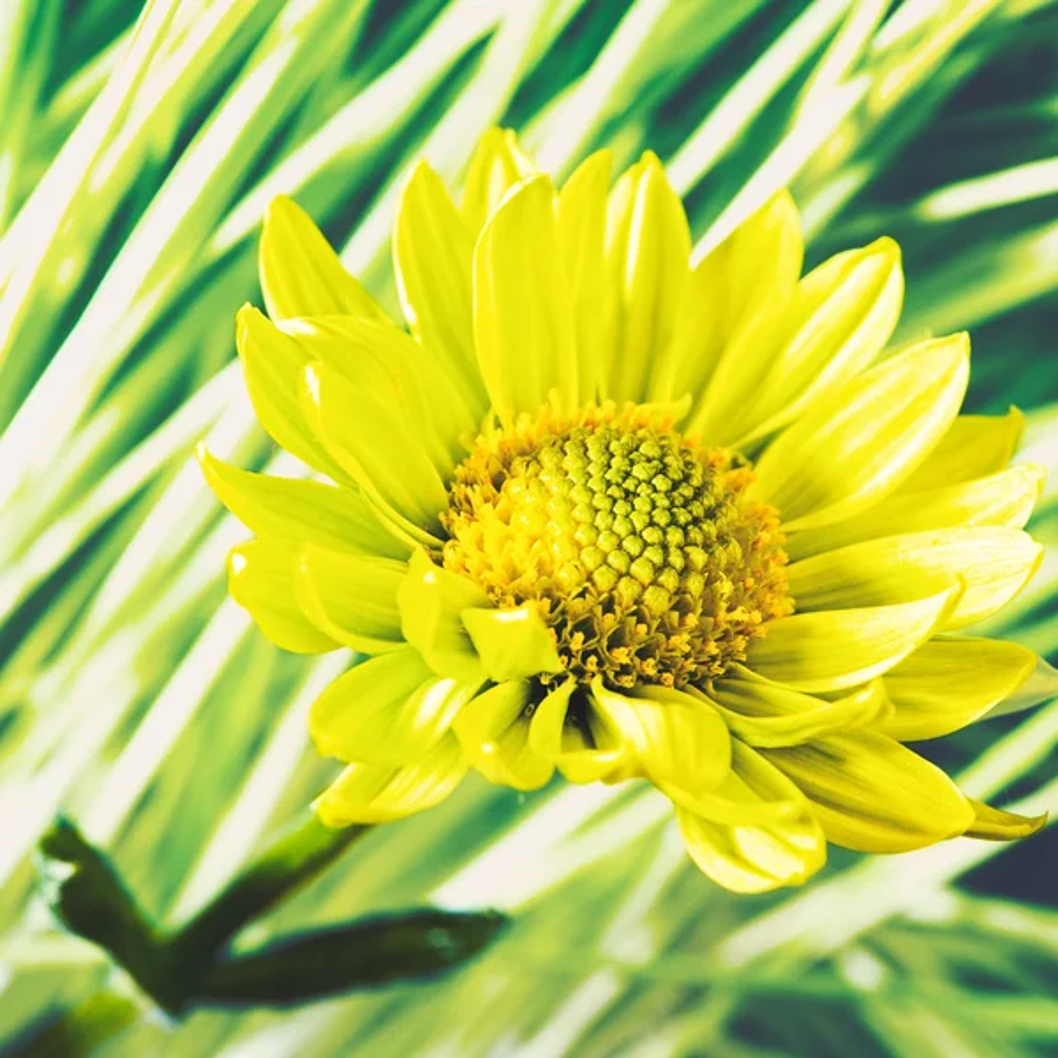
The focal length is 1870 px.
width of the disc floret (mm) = 22
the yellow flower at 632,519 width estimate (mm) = 52
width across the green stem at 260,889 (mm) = 3
